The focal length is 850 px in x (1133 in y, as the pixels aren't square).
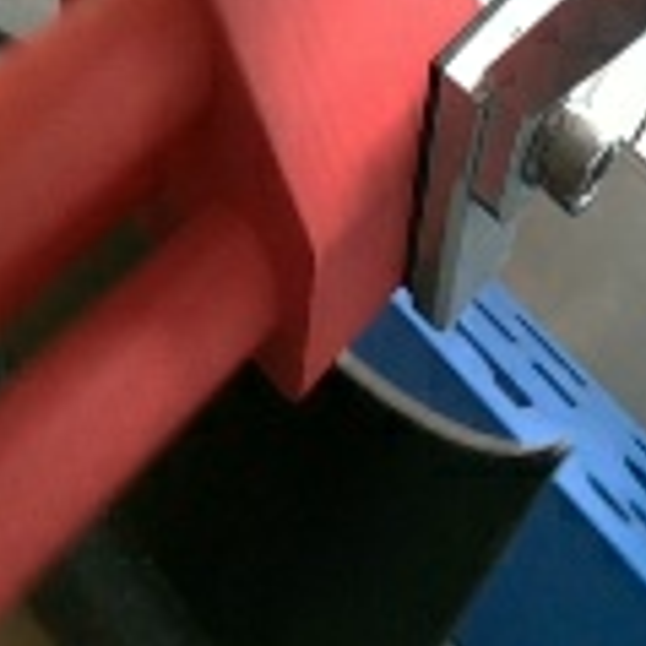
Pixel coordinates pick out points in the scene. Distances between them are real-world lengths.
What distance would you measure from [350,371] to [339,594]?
0.03 meters

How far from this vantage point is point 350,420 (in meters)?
0.16

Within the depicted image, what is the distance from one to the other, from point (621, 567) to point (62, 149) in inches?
7.75

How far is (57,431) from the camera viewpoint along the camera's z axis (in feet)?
0.32

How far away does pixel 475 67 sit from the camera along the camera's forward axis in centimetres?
10.5

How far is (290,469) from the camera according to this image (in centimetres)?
16.2

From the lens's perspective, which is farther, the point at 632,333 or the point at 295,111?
the point at 632,333

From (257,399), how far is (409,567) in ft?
0.12

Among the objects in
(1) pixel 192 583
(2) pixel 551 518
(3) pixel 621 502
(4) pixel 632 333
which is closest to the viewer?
(1) pixel 192 583

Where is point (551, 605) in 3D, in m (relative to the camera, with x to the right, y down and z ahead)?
(0.066, 0.061, 0.249)

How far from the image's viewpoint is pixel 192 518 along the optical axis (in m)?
0.17

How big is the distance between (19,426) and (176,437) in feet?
0.25

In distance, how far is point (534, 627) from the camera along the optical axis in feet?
0.82

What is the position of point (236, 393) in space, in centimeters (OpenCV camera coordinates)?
(-1.7, 1.0, 16.7)

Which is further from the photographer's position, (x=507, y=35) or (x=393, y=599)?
(x=393, y=599)

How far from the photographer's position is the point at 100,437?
0.330 feet

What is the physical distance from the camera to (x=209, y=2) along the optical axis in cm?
9.7

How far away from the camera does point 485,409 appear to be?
258 millimetres

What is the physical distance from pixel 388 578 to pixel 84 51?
90 millimetres

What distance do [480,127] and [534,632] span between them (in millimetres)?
172

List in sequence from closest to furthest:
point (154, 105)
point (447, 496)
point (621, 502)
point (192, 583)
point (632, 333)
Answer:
point (154, 105) < point (447, 496) < point (192, 583) < point (621, 502) < point (632, 333)

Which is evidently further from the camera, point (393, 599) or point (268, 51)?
point (393, 599)

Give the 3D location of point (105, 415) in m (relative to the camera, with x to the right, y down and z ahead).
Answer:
(-0.026, 0.008, 0.101)
